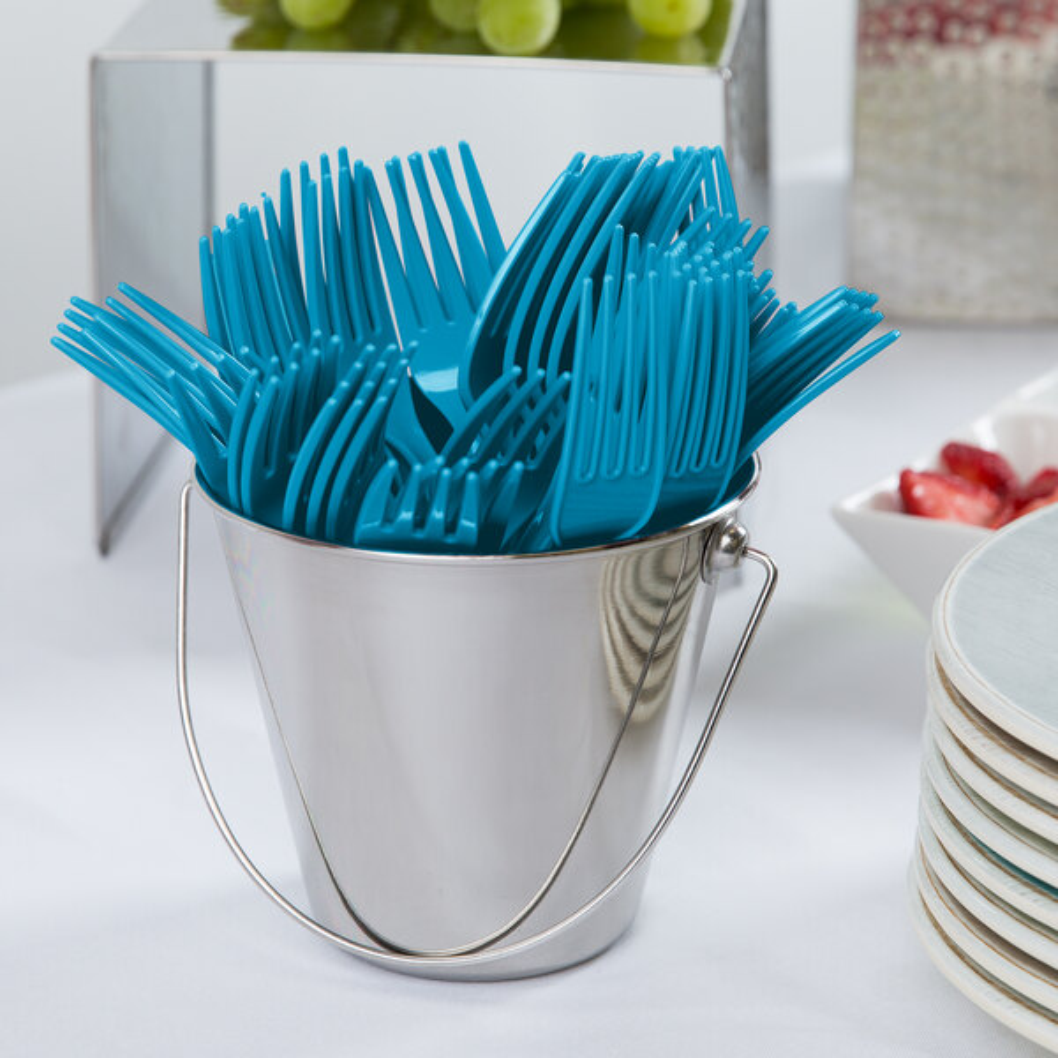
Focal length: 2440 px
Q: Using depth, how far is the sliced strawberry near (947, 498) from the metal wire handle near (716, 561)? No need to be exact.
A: The distance separating the sliced strawberry near (947, 498) and the metal wire handle near (716, 561) is roughly 21 cm.
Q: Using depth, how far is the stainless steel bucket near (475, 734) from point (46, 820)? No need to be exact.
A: The distance separating the stainless steel bucket near (475, 734) and point (46, 820) is roughly 17 cm.
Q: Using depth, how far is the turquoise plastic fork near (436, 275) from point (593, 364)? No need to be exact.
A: The distance separating the turquoise plastic fork near (436, 275) and point (593, 364) is roughly 10 cm.
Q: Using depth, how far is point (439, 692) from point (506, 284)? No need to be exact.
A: The distance separating point (439, 692) and point (506, 284) is roughly 10 cm.
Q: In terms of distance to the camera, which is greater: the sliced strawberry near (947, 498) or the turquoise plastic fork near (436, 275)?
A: In terms of distance to the camera, between the sliced strawberry near (947, 498) and the turquoise plastic fork near (436, 275) the larger belongs to the sliced strawberry.
